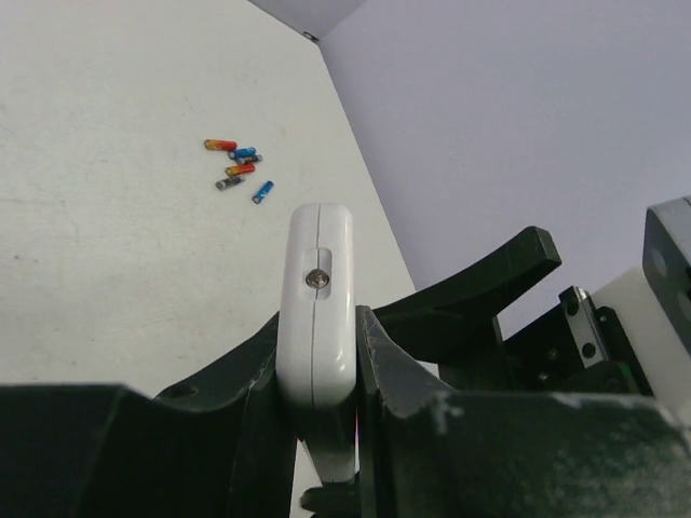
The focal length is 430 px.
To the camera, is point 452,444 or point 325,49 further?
point 325,49

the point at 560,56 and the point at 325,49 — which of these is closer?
the point at 560,56

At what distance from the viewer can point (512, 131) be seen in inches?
27.48

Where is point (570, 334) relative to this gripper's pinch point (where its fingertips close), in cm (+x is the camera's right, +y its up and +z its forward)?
(10.6, -1.4, 3.8)

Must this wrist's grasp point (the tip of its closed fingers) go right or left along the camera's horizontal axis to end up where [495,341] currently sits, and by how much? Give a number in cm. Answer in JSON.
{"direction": "right", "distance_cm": 7.9}

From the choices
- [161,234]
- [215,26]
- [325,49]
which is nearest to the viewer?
[161,234]

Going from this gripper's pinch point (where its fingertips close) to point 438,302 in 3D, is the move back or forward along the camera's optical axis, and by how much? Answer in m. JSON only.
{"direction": "forward", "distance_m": 0.051}

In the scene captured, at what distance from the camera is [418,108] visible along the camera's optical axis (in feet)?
2.551

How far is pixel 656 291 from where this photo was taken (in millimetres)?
160

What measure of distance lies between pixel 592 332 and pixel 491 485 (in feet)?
0.554

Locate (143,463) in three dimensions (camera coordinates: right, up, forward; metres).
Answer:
(-0.015, -0.015, 0.031)

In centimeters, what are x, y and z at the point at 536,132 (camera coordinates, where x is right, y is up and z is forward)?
(31.1, 21.2, 68.0)

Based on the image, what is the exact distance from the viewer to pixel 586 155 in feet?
2.121

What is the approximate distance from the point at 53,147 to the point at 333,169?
1.386ft

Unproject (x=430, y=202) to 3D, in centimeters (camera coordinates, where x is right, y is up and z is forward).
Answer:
(16.0, 11.3, 77.9)

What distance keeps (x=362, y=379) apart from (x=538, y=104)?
28.52 inches

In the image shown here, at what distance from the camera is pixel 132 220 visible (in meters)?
0.358

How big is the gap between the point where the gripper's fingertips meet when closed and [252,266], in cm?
32.1

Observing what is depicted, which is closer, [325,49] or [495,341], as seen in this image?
[495,341]

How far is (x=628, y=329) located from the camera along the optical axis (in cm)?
16.8

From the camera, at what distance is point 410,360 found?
93 millimetres

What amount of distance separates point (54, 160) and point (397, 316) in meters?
0.296

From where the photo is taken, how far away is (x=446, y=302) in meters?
0.198

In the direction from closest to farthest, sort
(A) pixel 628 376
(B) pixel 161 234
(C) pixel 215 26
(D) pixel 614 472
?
(D) pixel 614 472 < (A) pixel 628 376 < (B) pixel 161 234 < (C) pixel 215 26

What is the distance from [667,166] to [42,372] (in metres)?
0.762

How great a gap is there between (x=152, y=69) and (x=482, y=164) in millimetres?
524

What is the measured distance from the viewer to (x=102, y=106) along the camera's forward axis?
376mm
